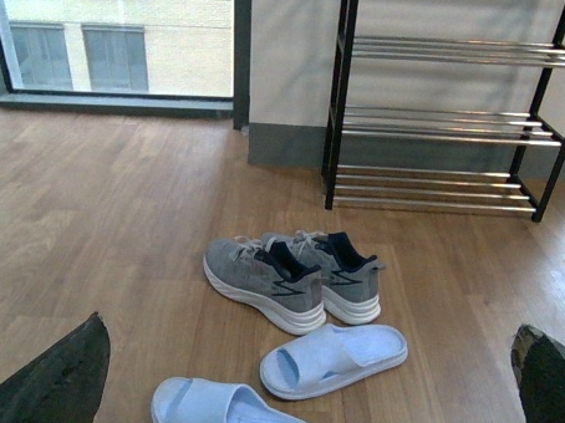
The depth of the surface at 50,334 is 76.8 cm.
Between the surface at 500,54 and the surface at 273,319, the greater distance from the camera belongs to the surface at 500,54.
The scene depth at the surface at 254,310 is 83.8 cm.
Judging by eye, the surface at 261,213 is 113.6 cm from the camera.
Given the surface at 217,205 and the surface at 528,370, the farther one from the lens is the surface at 217,205.
The Euclidean distance from the surface at 273,319 to the surface at 261,213 measures 37.1 cm.
The real-world distance between the surface at 500,54 and the surface at 254,310 is approximately 79.6 cm.
